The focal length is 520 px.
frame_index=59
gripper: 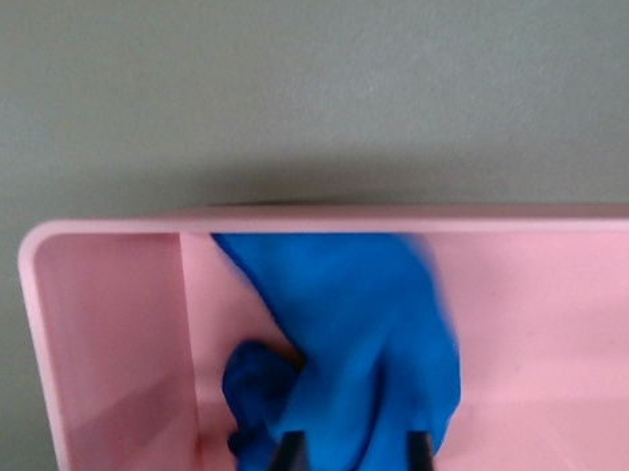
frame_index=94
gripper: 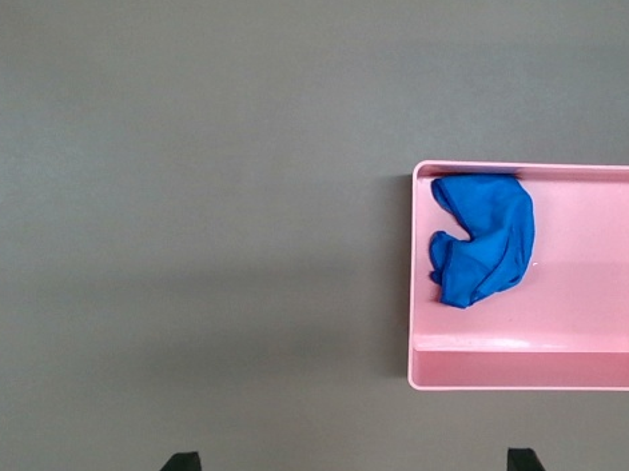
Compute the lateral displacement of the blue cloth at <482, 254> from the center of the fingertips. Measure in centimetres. right by 12.1
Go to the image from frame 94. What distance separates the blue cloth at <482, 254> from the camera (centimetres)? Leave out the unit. 58.5
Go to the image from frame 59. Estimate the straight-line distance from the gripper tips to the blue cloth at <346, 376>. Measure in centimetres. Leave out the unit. 5.6
